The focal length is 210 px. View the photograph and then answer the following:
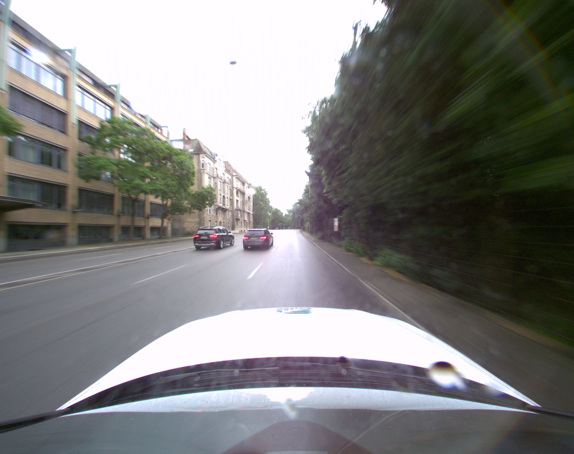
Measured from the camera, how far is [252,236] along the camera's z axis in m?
13.6

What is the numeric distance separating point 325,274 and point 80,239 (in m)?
32.5

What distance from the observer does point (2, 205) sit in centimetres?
1702

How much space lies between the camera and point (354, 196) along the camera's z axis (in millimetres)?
6661

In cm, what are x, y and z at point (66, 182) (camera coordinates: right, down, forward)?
(-2470, -466, 2360)

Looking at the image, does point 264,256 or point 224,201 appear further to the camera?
point 224,201

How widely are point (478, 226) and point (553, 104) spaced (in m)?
3.41

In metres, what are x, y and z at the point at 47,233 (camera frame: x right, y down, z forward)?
(-25.50, 0.75, 22.51)

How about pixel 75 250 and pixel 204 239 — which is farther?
pixel 75 250

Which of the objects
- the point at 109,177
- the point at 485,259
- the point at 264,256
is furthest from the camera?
the point at 109,177

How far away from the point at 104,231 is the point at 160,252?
75.6 feet

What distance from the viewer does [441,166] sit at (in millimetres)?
3028

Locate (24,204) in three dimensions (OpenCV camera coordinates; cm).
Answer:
(-2195, -170, 1767)

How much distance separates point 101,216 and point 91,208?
1.31m

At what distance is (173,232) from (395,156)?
5169 cm

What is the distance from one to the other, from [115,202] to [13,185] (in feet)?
33.4

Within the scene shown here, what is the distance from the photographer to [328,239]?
1801cm

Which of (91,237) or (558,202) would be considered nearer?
(558,202)

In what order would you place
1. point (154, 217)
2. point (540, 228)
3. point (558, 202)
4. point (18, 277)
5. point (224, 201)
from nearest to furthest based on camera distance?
1. point (558, 202)
2. point (540, 228)
3. point (18, 277)
4. point (154, 217)
5. point (224, 201)

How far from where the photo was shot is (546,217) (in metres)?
2.96

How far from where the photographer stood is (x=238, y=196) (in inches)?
2945

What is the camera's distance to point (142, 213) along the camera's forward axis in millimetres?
35653

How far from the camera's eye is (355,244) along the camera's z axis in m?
9.91
